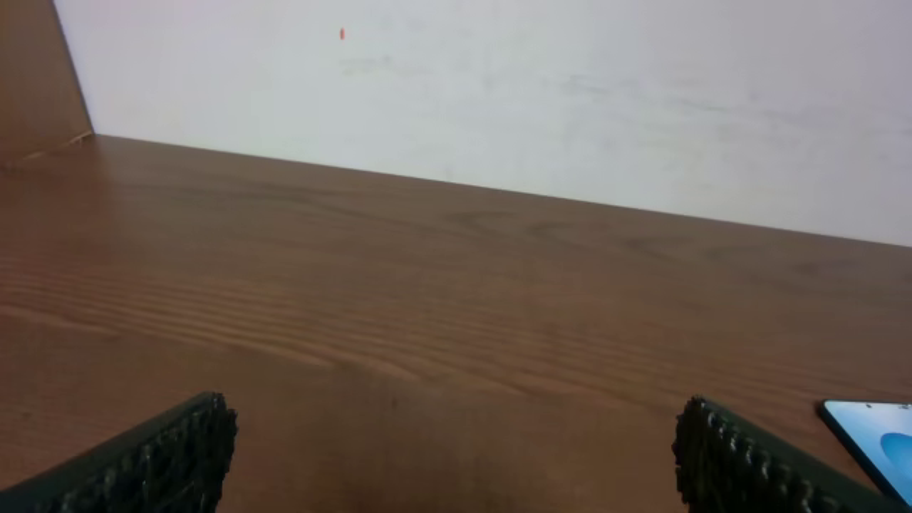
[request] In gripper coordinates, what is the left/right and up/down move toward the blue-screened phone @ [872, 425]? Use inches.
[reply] 11.2in to the right and 6.7in down
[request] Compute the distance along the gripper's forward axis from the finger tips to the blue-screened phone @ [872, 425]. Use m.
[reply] approximately 0.161m
